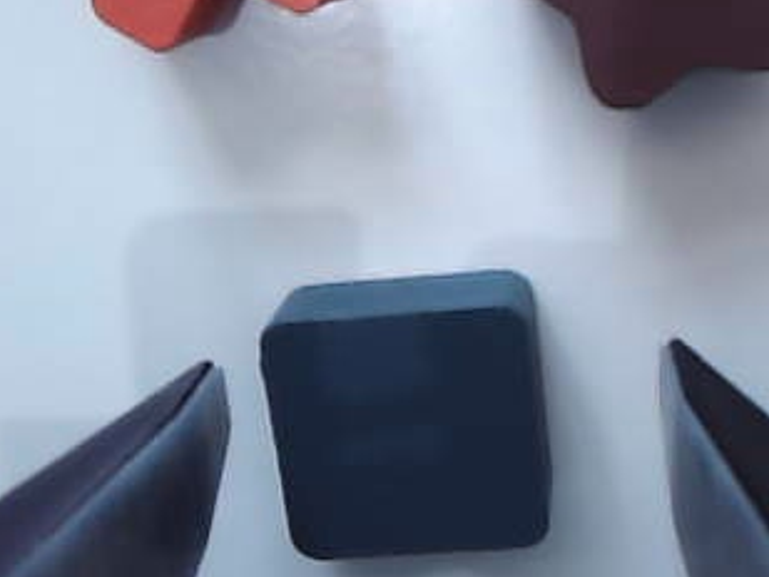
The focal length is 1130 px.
the navy-blue square wooden cube at pixel (406, 379) how wide
Answer:
About 3.3 cm across.
